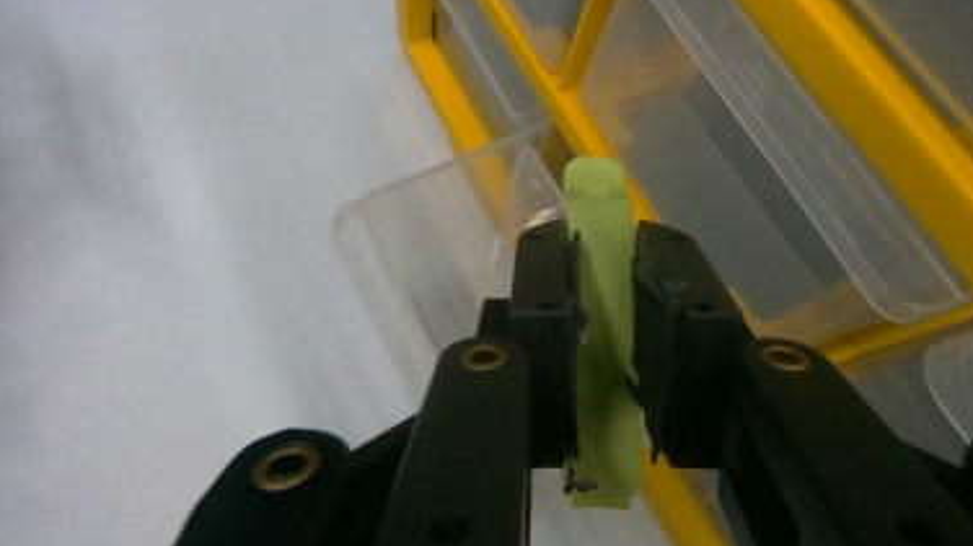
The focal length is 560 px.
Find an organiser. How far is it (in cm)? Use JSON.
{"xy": [749, 172], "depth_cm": 15.0}
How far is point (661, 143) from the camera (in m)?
0.177
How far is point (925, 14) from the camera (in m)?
0.101
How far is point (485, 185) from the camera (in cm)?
21.7
